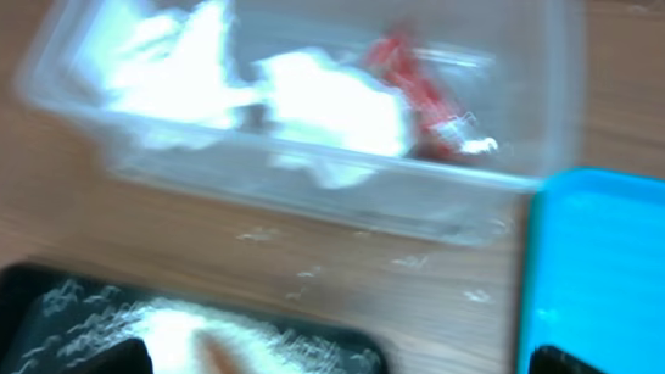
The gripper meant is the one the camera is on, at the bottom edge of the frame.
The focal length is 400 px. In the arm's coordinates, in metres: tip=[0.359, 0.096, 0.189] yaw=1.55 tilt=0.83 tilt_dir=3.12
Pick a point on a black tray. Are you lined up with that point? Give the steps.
Black tray: pixel (11, 329)
Where the gripper would land, going straight down: (338, 369)
Offset right in the image ~ -0.225 m
Offset up in the image ~ 0.023 m
Image right, in the arm's axes = (cos(yaw), sin(yaw)) = (cos(1.55), sin(1.55)) = (0.021, 1.000)
Image up, in the arm's axes = (-sin(yaw), cos(yaw)) = (-1.000, 0.021)
Move = offset right * image right + offset up * image up = -0.225 * (0.021, 1.000) + 0.023 * (-1.000, 0.021) = (-0.028, -0.225) m
Goal = tip + move = (0.359, 0.096) + (-0.028, -0.225) = (0.331, -0.129) m
Length of the move = sqrt((-0.028)**2 + (-0.225)**2) = 0.227 m
Lined up (within 0.02 m)? 0.227 >= 0.02, so no
